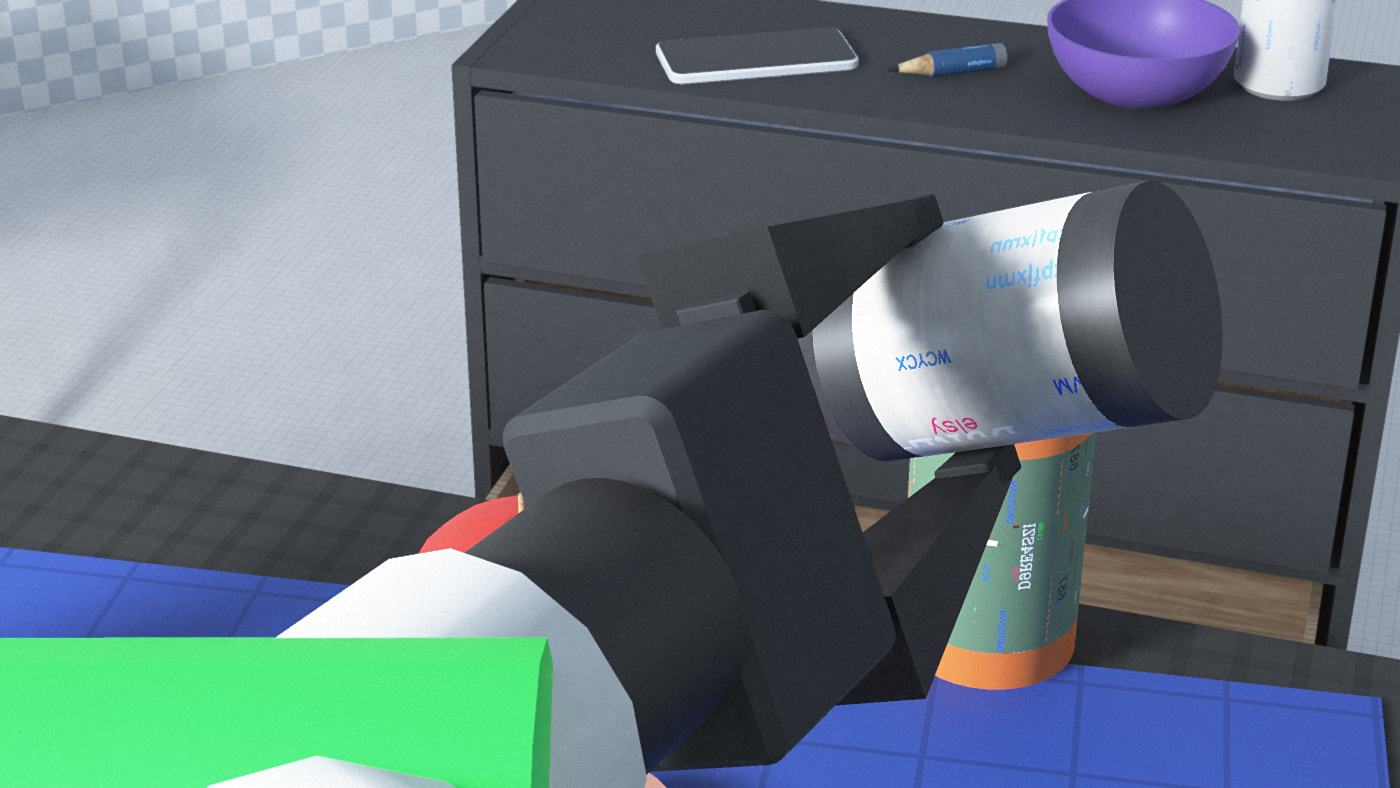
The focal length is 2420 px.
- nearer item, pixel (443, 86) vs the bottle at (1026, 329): The bottle at (1026, 329)
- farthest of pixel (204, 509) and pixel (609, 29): Pixel (609, 29)
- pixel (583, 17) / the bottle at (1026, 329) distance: 1.37 metres
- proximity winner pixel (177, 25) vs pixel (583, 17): Pixel (583, 17)
